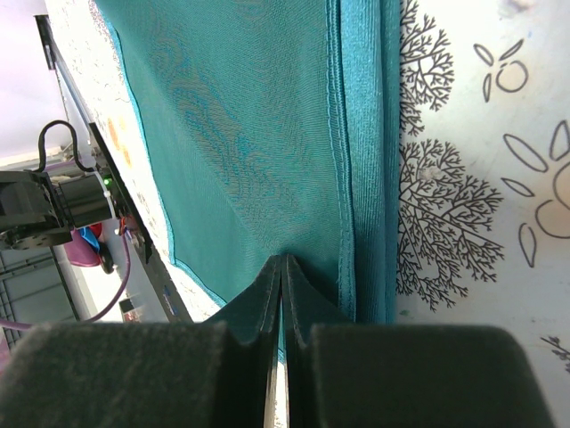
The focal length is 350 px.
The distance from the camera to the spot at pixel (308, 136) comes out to 11.3cm.
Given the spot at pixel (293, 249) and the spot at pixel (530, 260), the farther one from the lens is the spot at pixel (293, 249).
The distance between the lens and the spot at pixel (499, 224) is 7.7cm.
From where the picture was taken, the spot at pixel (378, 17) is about 8.0cm away.
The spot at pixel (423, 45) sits 7.7cm from the camera.
